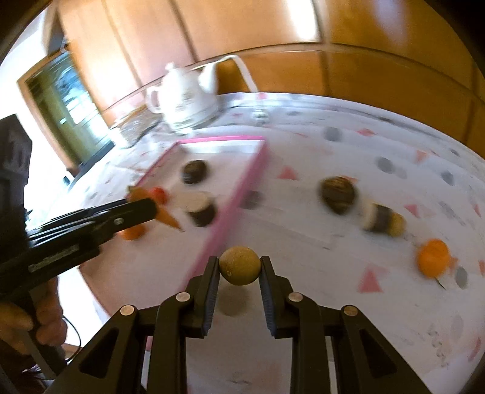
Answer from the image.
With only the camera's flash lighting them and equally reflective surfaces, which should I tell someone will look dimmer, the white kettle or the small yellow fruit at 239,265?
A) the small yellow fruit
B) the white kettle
B) the white kettle
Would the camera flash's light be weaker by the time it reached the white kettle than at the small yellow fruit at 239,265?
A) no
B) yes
B) yes
